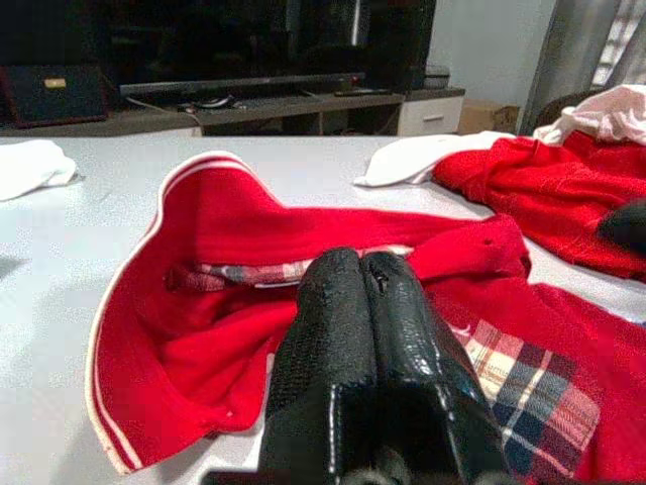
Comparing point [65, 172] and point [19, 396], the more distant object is point [65, 172].
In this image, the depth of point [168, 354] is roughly 0.209 m.
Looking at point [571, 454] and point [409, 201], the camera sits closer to point [571, 454].
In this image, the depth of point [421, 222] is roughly 0.285 m.
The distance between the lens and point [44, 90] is 1.060 m.
